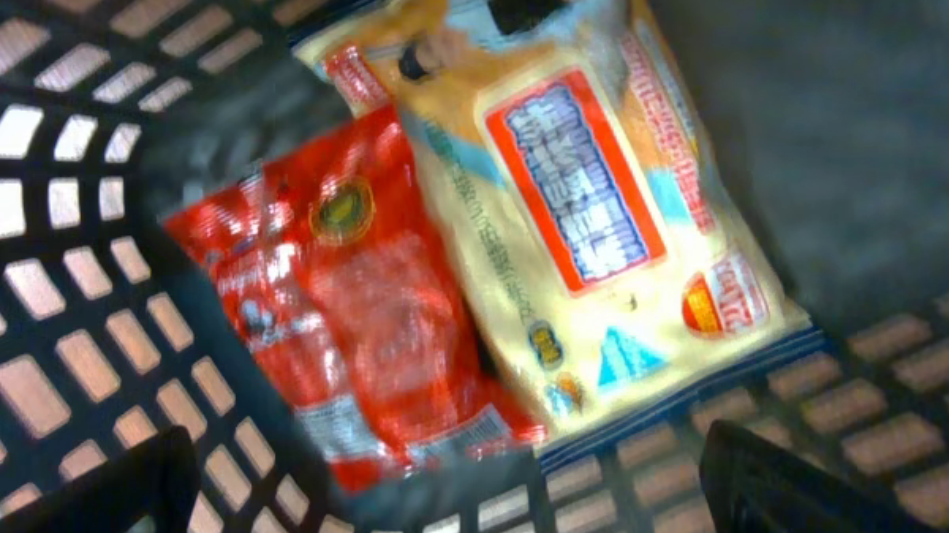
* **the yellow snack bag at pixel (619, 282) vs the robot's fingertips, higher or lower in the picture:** Higher.
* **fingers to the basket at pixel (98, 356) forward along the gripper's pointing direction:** 0.09 m.
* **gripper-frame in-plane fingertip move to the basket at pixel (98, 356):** Left: 0.13 m / down: 0.04 m.
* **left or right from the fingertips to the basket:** Left.
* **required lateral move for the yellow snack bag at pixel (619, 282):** Right.
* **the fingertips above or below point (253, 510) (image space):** Above.
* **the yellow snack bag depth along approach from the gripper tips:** 0.12 m.
